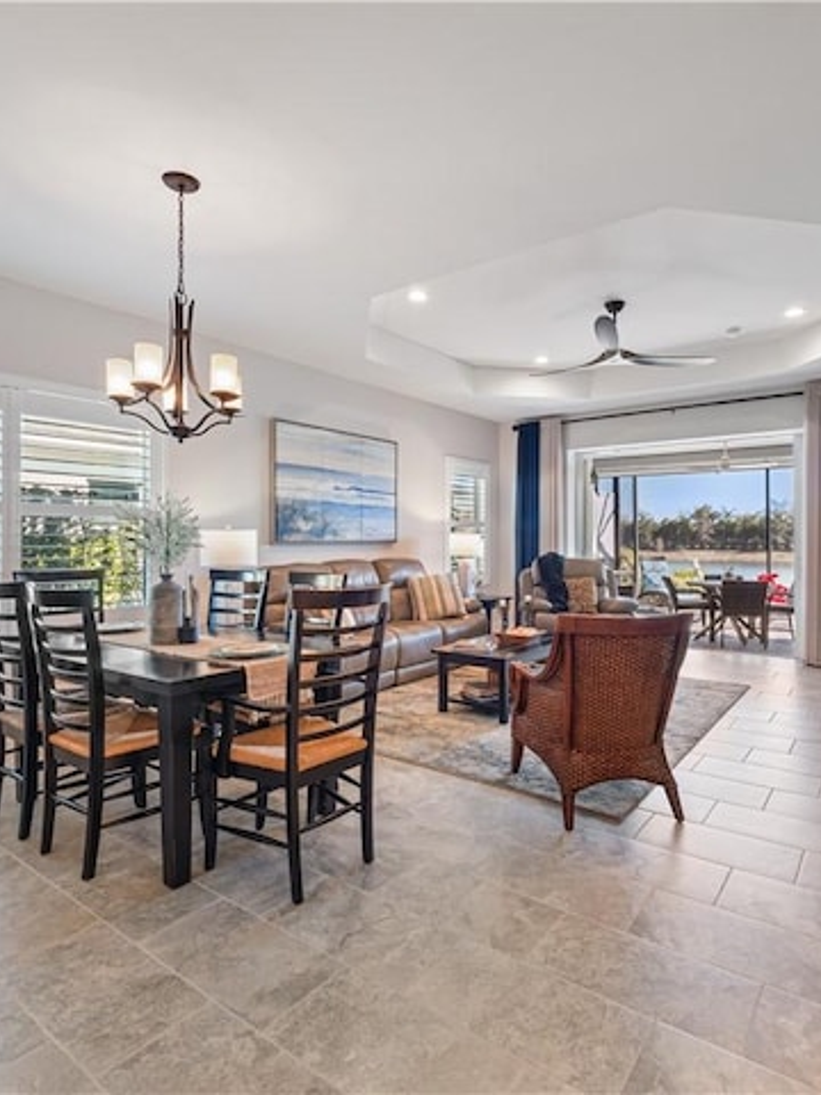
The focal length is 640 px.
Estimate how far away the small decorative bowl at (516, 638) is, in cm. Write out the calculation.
Edge pixels: (496, 640), (542, 634)
Real span ≈ 34.6 cm
Span in pixels = √((542 − 496)² + (640 − 634)²) = 46 px
Distance from the camera = focal length × real span ÷ span in pixels = 640 × 34.6 ÷ 46 = 481.4 cm
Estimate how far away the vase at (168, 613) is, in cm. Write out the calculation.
Edge pixels: (167, 573), (165, 645)
Real span ≈ 33.6 cm
Span in pixels = √((167 − 165)² + (645 − 573)²) = 72 px
Distance from the camera = focal length × real span ÷ span in pixels = 640 × 33.6 ÷ 72 = 298.7 cm
